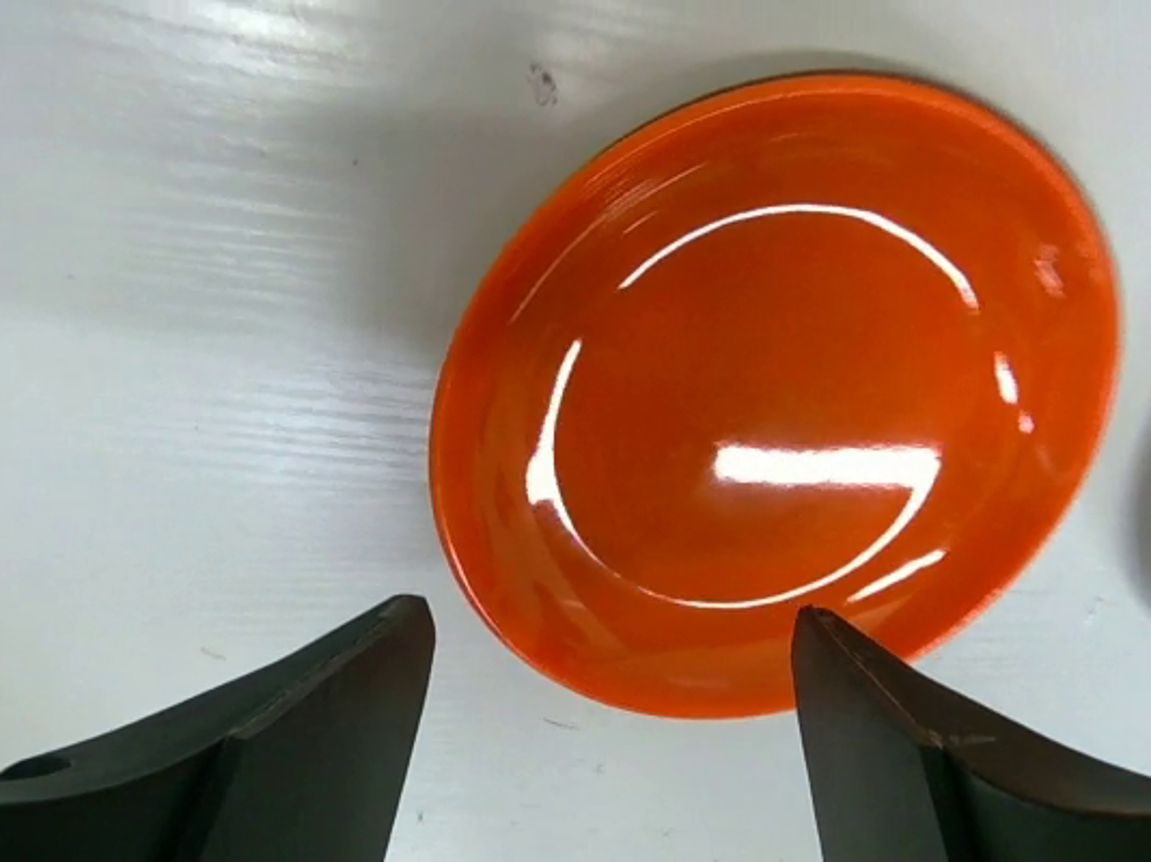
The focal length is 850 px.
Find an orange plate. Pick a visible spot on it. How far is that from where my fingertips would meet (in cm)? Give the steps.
Where the fingertips would meet: at (605, 620), depth ≈ 14.9 cm
Orange plate: at (785, 365), depth ≈ 19.0 cm
Ahead = object depth - fingertip depth = 19.0 - 14.9 = 4.1 cm
Right of the fingertips ≈ 3.9 cm
Down from the fingertips ≈ -5.3 cm
Total distance = sqrt(ahead^2 + right^2 + down^2) = sqrt(4.1^2 + 3.9^2 + (-5.3)^2) = 7.8 cm
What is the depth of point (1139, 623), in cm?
26.7
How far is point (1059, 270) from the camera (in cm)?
18.1
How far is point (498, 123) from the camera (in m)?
0.158
